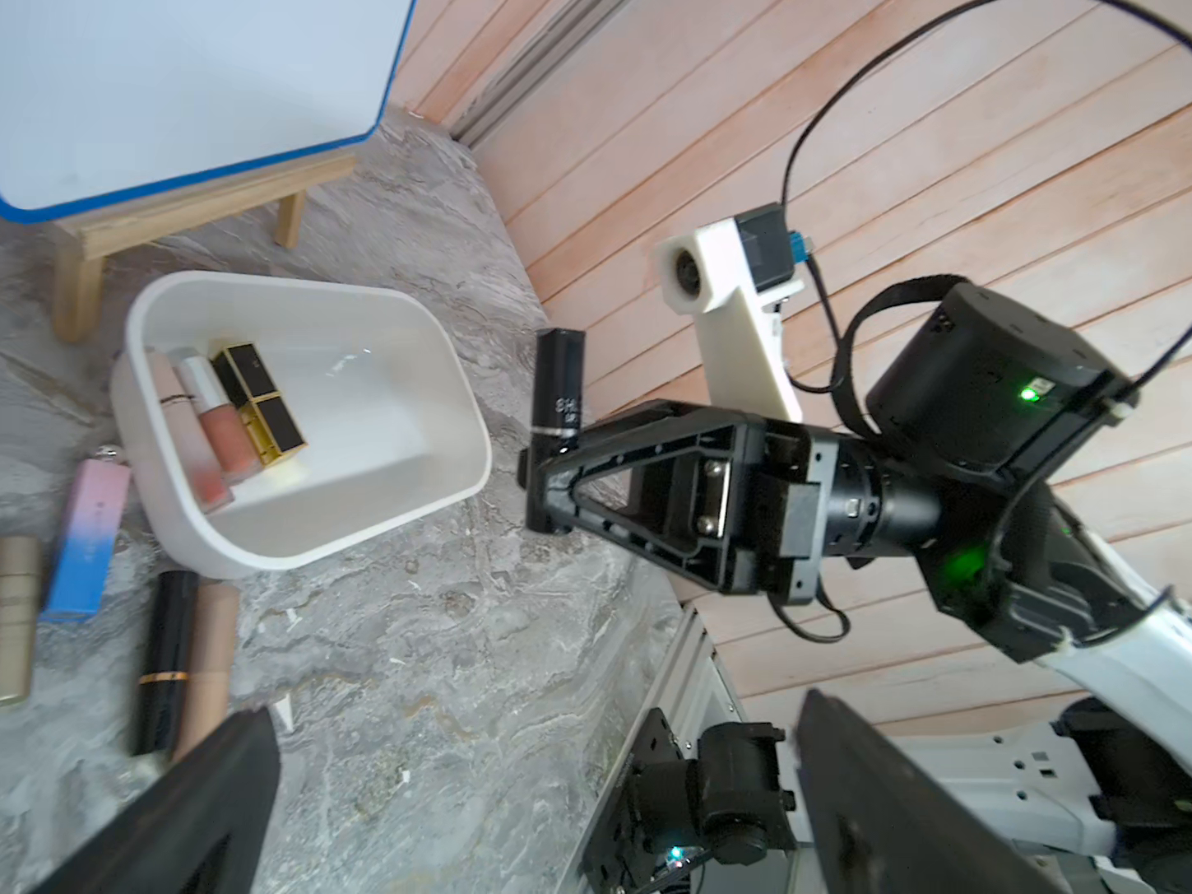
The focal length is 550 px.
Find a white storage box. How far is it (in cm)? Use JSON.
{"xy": [354, 346], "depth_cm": 44.5}
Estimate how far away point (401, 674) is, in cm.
37.8
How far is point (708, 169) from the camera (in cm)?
69.0
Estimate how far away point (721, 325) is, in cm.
23.2
